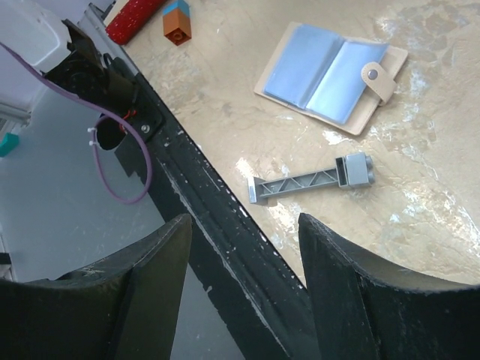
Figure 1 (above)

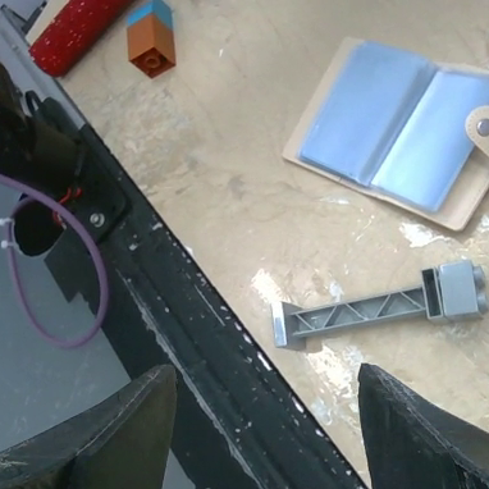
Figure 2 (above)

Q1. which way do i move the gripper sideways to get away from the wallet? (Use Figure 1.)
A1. left

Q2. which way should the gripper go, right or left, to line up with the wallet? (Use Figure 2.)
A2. right

